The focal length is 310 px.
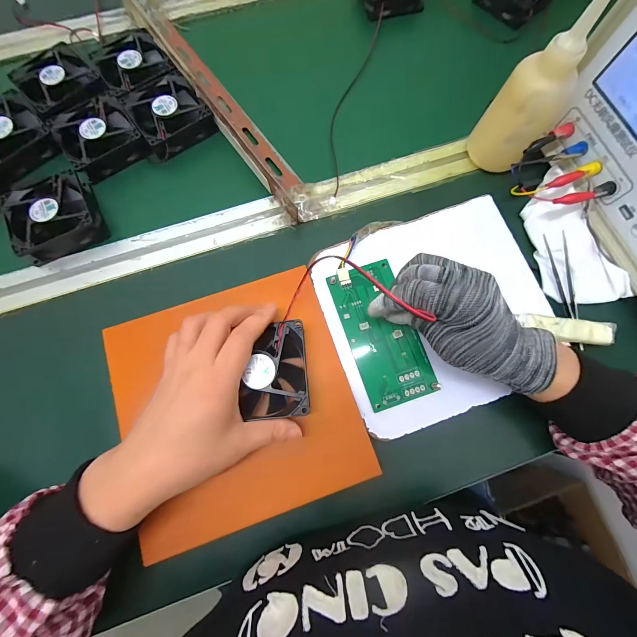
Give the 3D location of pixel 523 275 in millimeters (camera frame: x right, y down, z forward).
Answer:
(207, -43, 308)

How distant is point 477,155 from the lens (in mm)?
349

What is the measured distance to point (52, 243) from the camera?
0.311 m

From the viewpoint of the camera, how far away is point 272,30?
0.438 m

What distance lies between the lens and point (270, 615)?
0.183m

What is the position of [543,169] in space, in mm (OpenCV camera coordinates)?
(247, -164, 335)

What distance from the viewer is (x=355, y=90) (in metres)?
0.487

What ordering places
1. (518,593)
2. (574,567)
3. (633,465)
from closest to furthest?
(518,593) → (574,567) → (633,465)

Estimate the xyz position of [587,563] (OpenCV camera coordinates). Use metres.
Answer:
(0.169, 0.155, 0.192)

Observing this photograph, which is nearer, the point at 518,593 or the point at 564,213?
the point at 518,593

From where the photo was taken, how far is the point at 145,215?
0.385 metres

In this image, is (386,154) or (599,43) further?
(386,154)

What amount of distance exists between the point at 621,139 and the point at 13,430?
73.7 centimetres

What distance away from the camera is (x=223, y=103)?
37.6 cm

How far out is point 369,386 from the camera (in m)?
0.280

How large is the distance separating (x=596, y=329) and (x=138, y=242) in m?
0.467

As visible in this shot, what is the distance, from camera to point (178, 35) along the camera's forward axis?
403mm

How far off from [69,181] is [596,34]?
52.7 centimetres

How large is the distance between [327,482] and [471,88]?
555 mm

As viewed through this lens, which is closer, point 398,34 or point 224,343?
point 224,343

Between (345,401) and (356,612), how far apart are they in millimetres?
135

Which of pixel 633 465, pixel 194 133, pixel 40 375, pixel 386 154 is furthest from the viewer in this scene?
pixel 386 154

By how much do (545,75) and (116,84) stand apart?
447mm
